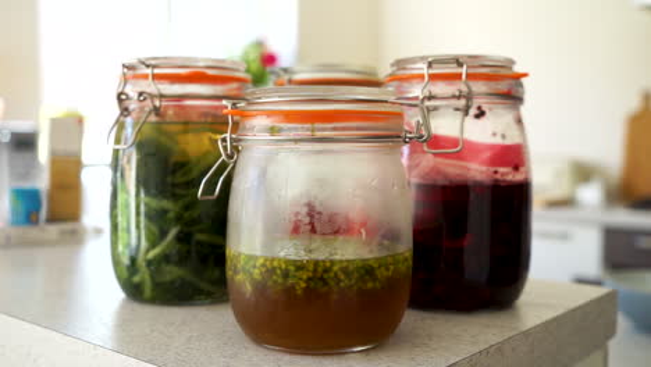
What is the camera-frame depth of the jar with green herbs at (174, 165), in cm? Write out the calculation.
Edges: (184, 56), (158, 304)
Physical size across the view ≈ 23.9 cm
Apparent size = √((184 − 158)² + (304 − 56)²) = 249 px
Focal length ≈ 710 px
Distance = focal length × physical size ÷ apparent size = 710 × 23.9 ÷ 249 = 68.1 cm
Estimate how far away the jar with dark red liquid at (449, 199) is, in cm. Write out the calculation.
Edges: (454, 55), (466, 311)
Physical size across the view ≈ 23.8 cm
Apparent size = √((466 − 454)² + (311 − 55)²) = 256 px
Distance = focal length × physical size ÷ apparent size = 710 × 23.8 ÷ 256 = 66.0 cm
